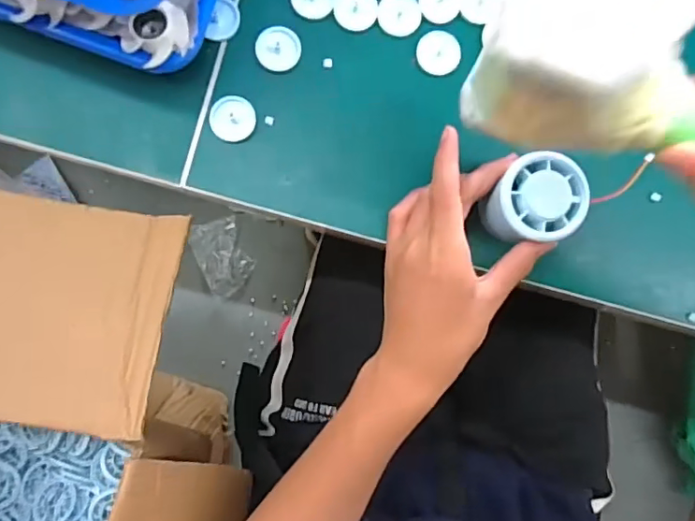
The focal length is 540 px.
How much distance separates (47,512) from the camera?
0.65 m

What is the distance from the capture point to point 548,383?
0.57 m

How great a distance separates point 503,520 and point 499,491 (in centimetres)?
2.6

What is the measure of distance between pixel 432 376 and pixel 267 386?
1.017ft

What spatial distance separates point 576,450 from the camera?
561 mm

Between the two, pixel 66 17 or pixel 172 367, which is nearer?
pixel 66 17

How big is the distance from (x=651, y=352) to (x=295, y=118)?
107.3 centimetres

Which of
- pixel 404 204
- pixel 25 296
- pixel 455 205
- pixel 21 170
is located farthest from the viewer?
pixel 21 170

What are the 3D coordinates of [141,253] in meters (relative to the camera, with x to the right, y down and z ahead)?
(-0.168, -0.006, 0.432)

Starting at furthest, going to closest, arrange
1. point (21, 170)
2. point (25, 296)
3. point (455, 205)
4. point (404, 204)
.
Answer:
point (21, 170) → point (25, 296) → point (404, 204) → point (455, 205)

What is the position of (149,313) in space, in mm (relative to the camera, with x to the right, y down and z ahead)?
(-151, 41, 404)

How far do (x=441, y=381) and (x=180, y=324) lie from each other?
810 mm

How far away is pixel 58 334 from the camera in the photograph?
41.2 centimetres

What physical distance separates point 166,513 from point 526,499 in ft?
1.03

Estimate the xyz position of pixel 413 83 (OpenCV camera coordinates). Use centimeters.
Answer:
(4.8, -12.9, 39.4)

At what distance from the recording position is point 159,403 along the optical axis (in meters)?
0.93

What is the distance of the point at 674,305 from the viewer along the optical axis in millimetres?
411

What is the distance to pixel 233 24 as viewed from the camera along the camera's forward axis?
379 millimetres

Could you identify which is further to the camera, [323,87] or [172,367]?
[172,367]

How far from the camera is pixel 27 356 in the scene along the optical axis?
0.40m

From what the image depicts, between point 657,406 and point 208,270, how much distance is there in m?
0.99

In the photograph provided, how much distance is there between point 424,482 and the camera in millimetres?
481

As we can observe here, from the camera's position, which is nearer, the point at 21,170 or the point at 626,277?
the point at 626,277
